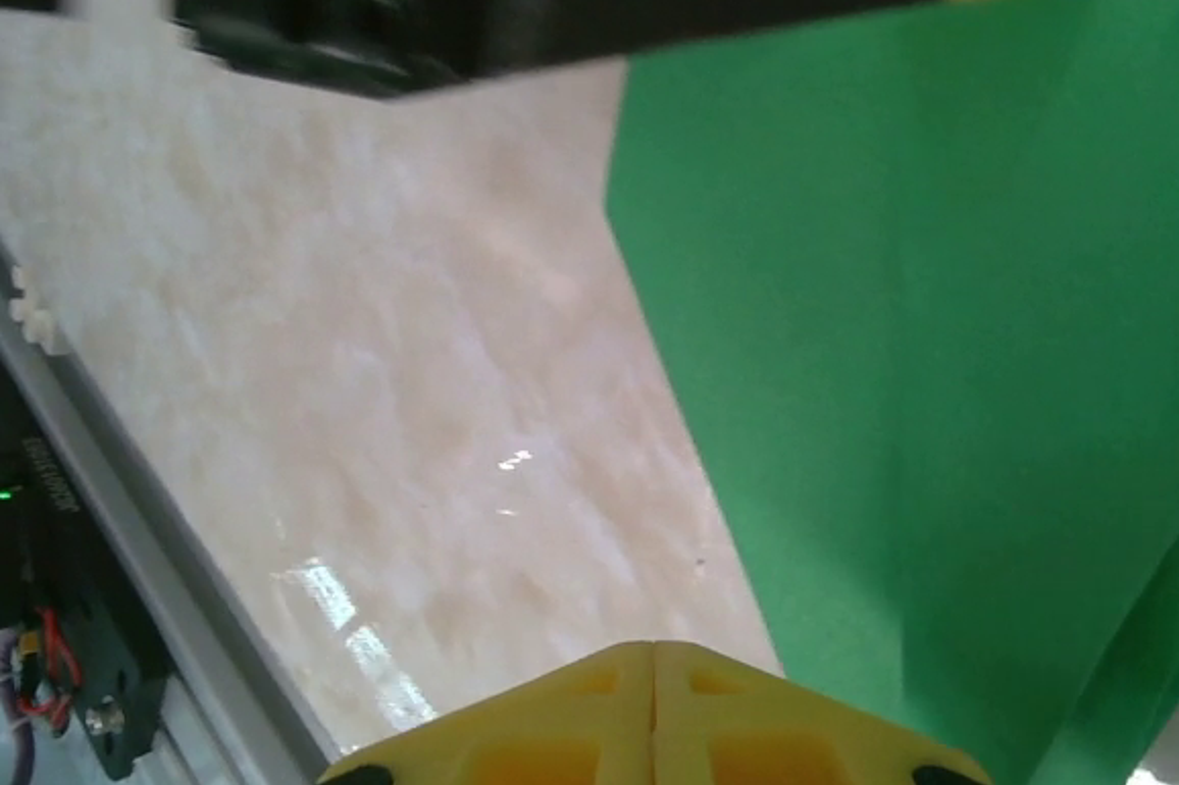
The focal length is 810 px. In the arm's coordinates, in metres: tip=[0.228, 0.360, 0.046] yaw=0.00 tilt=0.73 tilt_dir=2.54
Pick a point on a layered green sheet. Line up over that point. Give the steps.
Layered green sheet: pixel (959, 329)
Where the gripper would land: (791, 599)
Gap right in the picture: about 0.025 m
Gap up in the picture: about 0.041 m
Picture right, in the arm's axes = (cos(yaw), sin(yaw)) = (cos(0.00), sin(0.00)) = (1.000, 0.000)
Picture up, in the arm's axes = (-sin(yaw), cos(yaw)) = (0.000, 1.000)
Move = gap right * picture right + gap up * picture up = 0.025 * (1.000, 0.000) + 0.041 * (0.000, 1.000) = (0.025, 0.041) m
Goal = tip + move = (0.228, 0.360) + (0.025, 0.041) = (0.253, 0.401) m
Distance to move = sqrt(0.025^2 + 0.041^2) = 0.048 m
Lined up already (within 0.02 m)? 0.048 >= 0.02, so no
